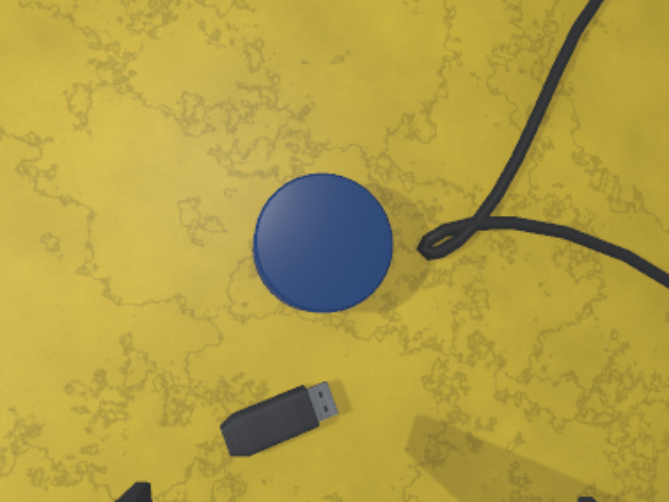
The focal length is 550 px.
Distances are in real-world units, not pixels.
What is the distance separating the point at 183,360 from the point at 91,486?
5.7cm

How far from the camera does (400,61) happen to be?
0.252 m

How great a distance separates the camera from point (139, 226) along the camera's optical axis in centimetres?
22.5

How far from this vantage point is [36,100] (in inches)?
8.82

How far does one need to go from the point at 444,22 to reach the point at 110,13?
0.144 meters

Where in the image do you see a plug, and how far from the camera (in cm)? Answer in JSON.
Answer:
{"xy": [277, 419], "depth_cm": 21.7}

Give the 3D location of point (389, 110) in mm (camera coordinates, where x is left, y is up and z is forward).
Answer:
(-25, 63, 249)

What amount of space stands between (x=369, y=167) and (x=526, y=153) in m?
0.074

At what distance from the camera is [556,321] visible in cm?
25.2

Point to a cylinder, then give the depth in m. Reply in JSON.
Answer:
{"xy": [322, 243], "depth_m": 0.213}

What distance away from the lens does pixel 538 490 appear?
9.54 inches

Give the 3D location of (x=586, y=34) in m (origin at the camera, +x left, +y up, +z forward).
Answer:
(-0.124, 0.107, 0.271)

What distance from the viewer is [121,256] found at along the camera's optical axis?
0.223m

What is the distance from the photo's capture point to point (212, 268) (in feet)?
0.749

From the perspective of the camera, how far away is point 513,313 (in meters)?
0.249
